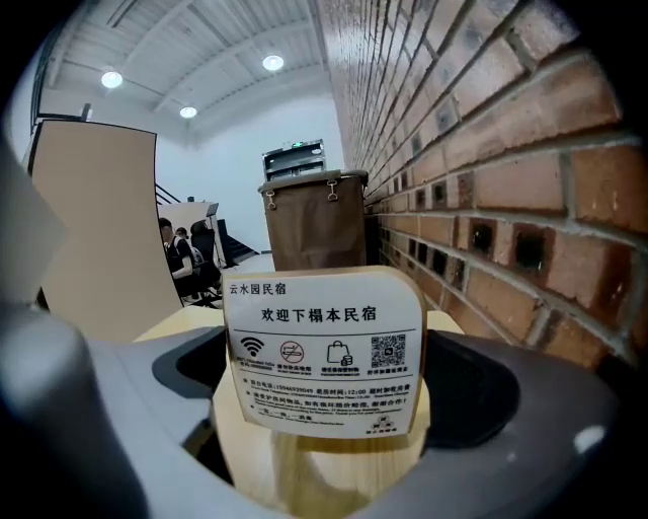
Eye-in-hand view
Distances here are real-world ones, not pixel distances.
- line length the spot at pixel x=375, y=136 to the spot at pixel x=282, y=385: 0.80 meters
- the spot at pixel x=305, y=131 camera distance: 3.60 meters
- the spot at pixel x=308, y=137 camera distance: 3.66 meters
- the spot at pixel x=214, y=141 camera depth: 3.82 meters
